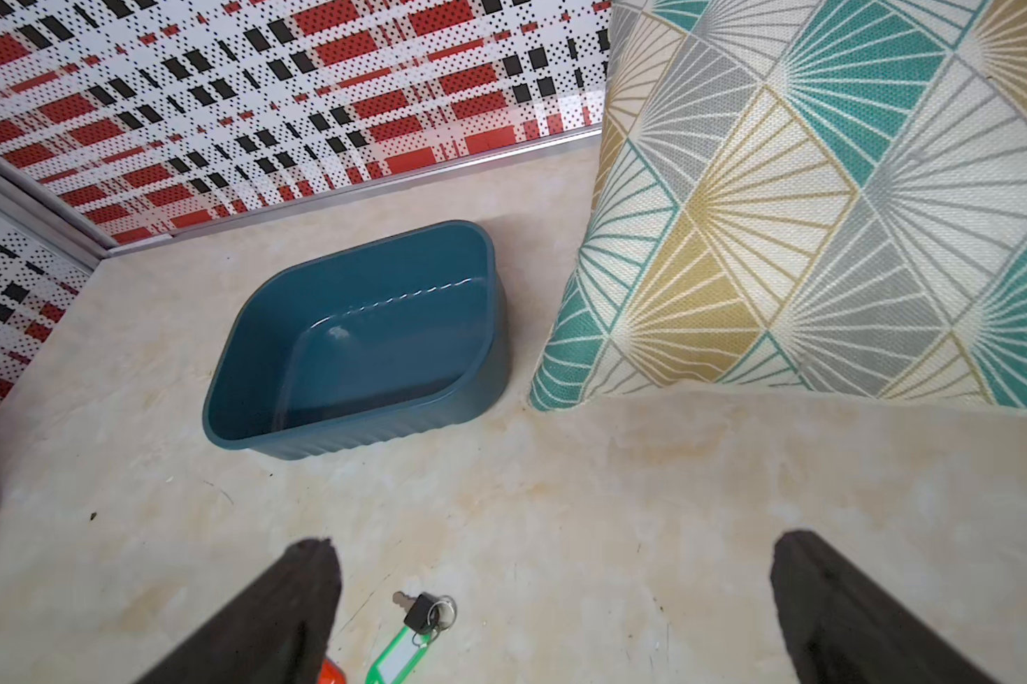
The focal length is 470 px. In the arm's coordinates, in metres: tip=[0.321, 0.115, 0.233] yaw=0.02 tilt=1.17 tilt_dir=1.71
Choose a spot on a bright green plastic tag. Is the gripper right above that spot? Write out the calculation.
Bright green plastic tag: at (394, 663)
Where the gripper would land: (661, 669)
Offset right in the picture ≈ -0.164 m
Offset up in the picture ≈ 0.004 m
Picture right, in the arm's axes = (cos(yaw), sin(yaw)) = (cos(0.02), sin(0.02)) = (1.000, 0.020)
Picture up, in the arm's axes = (-sin(yaw), cos(yaw)) = (-0.020, 1.000)
Move = offset right × picture right + offset up × picture up = -0.164 × (1.000, 0.020) + 0.004 × (-0.020, 1.000) = (-0.164, 0.001) m
Goal = tip + move = (0.321, 0.115) + (-0.164, 0.001) = (0.157, 0.116) m
Length of the move = √((-0.164)² + 0.001²) = 0.164 m
Lined up (within 0.02 m)? 0.164 ≥ 0.02, so no
